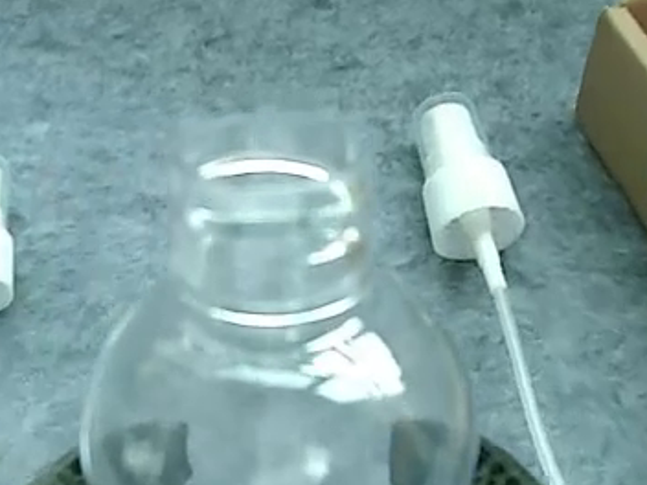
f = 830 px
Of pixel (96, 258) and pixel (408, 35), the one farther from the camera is pixel (408, 35).
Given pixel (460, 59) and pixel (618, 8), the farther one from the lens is pixel (460, 59).
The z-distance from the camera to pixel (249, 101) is twenty-five centimetres.
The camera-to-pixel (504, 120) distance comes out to twenty-four centimetres.
